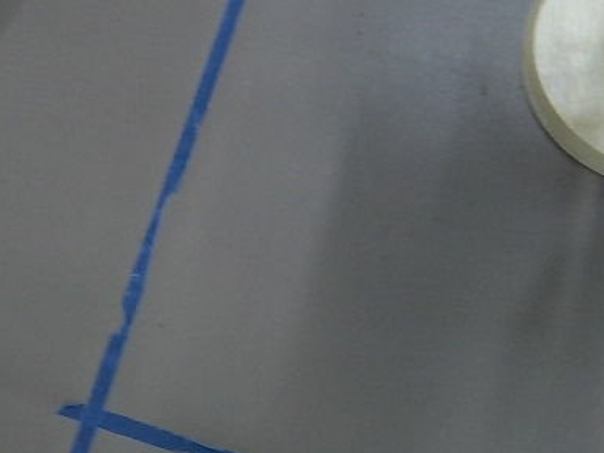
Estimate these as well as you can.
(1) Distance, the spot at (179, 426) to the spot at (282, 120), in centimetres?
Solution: 18.1 centimetres
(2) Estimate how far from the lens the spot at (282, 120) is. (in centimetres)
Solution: 42.4 centimetres
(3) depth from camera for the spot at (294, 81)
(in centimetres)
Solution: 43.0 centimetres
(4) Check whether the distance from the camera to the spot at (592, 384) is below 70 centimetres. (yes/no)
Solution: yes
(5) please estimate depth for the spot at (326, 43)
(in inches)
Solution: 17.2 inches
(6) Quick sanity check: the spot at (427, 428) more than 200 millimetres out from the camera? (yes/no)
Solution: yes
